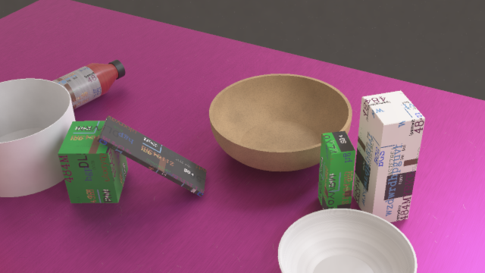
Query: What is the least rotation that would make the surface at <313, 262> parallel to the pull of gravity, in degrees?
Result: 62
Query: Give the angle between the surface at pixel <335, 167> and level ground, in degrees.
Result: 90
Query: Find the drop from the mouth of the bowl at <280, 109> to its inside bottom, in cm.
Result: 5.7
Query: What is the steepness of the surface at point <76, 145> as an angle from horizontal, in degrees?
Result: 0
